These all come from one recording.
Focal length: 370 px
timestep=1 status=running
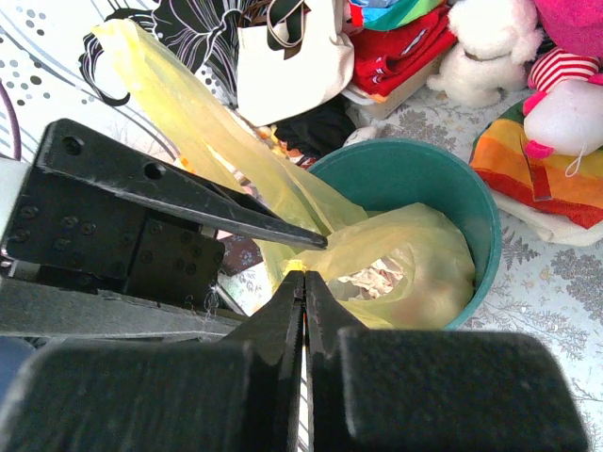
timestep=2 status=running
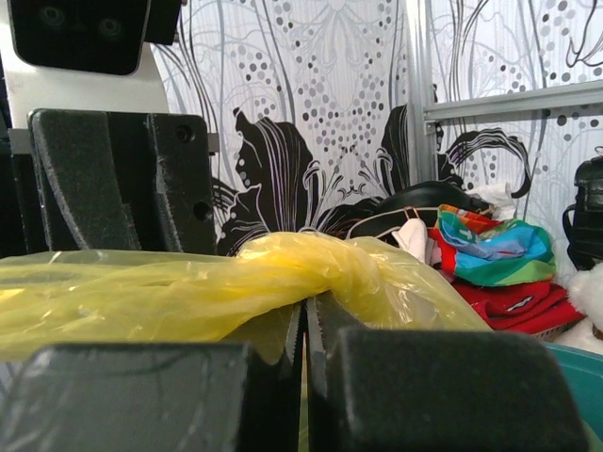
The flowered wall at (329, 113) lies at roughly 71.6cm from the camera.
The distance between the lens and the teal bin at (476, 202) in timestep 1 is 38.4cm.
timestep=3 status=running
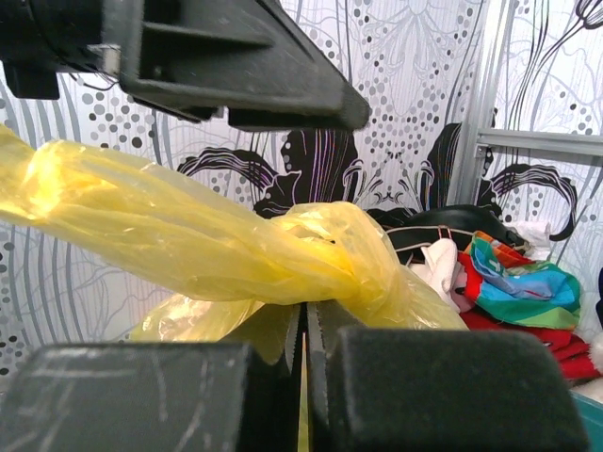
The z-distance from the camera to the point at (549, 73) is 63.4cm.
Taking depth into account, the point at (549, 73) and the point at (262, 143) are 51.9cm apart.
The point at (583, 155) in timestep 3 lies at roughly 59.6cm from the camera.
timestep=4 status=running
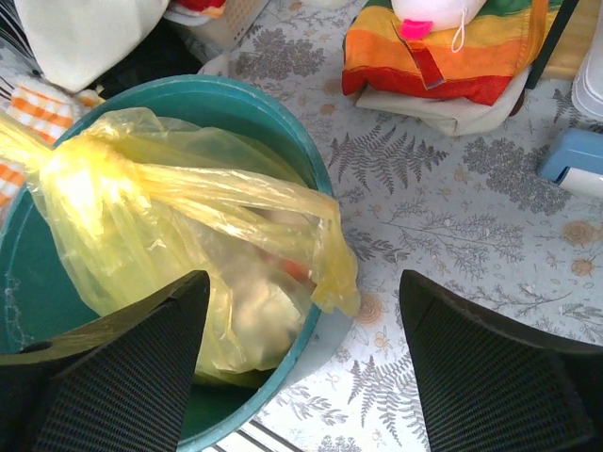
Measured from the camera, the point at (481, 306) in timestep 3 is 57.8cm away.
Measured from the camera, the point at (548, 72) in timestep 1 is 57.8cm away.
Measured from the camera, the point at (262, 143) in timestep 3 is 63.6cm away.
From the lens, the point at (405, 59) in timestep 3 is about 68.1cm away.
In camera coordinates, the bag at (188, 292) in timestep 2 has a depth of 9.8cm.
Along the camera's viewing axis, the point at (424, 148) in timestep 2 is 80.2cm out.
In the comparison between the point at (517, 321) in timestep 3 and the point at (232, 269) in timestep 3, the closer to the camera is the point at (232, 269) in timestep 3.
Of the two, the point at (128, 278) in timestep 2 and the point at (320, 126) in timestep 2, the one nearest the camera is the point at (128, 278) in timestep 2.
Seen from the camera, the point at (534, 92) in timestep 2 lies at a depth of 57.8cm.
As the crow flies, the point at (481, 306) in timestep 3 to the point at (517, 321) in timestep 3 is 5.5cm.
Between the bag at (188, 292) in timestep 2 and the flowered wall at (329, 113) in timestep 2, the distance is 67.0cm.
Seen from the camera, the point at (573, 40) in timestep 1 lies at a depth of 50.2cm.
